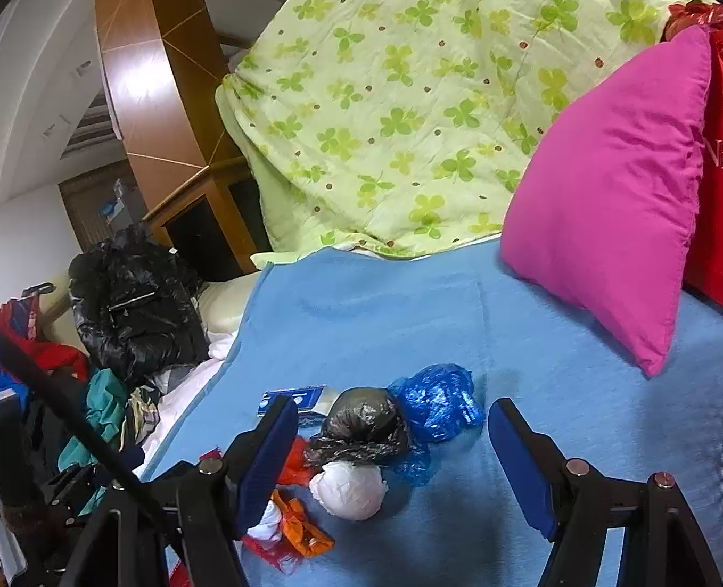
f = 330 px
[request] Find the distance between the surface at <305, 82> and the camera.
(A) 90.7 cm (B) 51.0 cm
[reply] A
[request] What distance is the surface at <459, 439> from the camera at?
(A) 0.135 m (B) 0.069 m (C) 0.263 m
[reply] C
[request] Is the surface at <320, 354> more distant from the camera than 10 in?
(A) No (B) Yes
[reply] B
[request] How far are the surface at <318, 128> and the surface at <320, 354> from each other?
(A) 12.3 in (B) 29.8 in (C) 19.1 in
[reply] B
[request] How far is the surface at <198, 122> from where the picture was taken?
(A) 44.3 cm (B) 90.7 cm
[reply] B
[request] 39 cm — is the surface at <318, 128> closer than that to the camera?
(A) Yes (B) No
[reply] B
